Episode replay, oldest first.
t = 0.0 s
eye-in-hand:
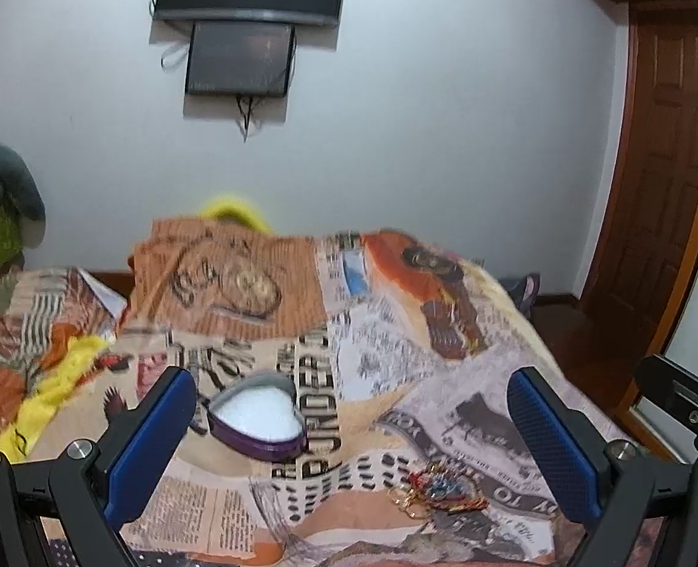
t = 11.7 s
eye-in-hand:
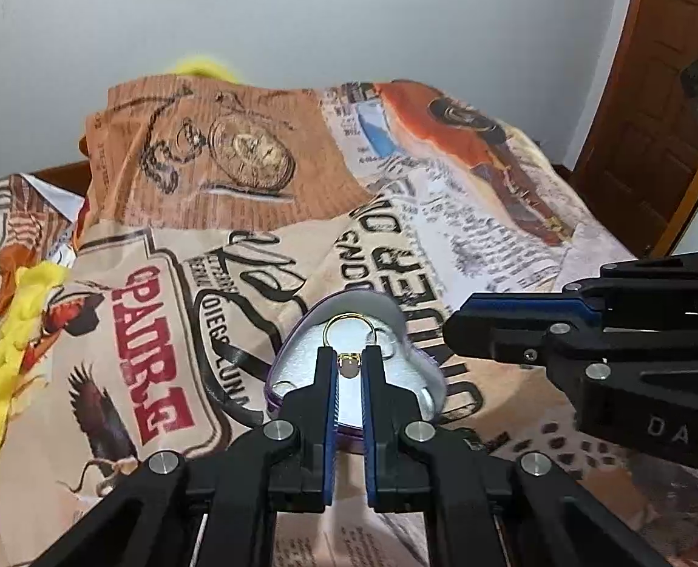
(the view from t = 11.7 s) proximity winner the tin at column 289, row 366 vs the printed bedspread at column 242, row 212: The tin.
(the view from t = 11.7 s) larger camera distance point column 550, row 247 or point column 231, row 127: Point column 231, row 127.
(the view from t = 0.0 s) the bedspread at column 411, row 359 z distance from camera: 0.474 m.
